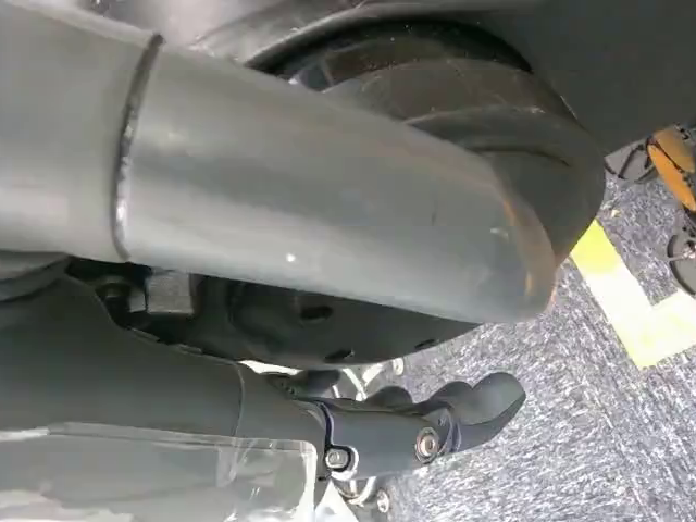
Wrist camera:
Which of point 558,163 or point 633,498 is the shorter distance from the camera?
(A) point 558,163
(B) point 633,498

A

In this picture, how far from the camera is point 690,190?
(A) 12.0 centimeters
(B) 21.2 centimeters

B

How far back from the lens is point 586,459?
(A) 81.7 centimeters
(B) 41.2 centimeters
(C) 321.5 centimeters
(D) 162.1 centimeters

B

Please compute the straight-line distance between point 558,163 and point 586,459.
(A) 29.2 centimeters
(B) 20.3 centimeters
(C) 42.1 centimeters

C

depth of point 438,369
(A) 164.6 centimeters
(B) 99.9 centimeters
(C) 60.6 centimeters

C

